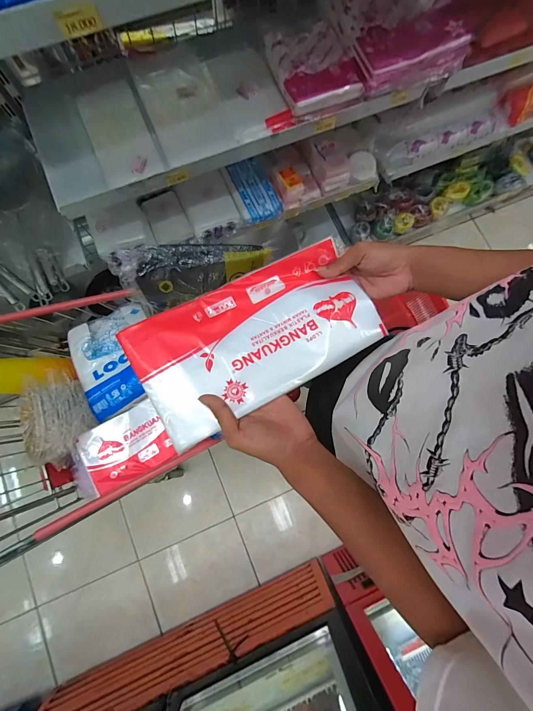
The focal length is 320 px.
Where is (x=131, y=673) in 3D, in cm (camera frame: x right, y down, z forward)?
(-42.8, 100.4, 100.1)

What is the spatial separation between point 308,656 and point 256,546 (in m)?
0.430

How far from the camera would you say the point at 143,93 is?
716 mm

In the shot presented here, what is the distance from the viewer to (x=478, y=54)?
2.341 ft

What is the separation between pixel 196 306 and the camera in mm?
395

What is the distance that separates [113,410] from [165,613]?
3.463 ft

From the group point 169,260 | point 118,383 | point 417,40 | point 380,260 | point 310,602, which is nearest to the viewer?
point 380,260

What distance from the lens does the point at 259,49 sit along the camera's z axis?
0.706 m

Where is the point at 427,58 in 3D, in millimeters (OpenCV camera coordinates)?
(342, -629, 671)

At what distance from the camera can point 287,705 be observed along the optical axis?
0.787 m

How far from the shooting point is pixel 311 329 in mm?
397

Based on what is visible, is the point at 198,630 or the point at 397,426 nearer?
the point at 397,426

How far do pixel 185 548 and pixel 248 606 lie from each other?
1.045ft

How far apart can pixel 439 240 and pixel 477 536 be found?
1641mm

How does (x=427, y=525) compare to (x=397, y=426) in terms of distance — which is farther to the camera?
(x=397, y=426)

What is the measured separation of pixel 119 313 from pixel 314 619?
968 mm

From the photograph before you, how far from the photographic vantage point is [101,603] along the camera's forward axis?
1197 mm

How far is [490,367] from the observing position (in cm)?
25.1

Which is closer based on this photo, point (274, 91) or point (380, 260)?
point (380, 260)

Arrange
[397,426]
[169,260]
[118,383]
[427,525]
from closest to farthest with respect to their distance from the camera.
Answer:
[427,525] → [397,426] → [169,260] → [118,383]

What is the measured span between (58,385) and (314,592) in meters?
0.976

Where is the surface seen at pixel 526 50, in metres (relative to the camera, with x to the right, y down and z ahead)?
(0.621, -0.727, 0.756)

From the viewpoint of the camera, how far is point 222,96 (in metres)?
0.698
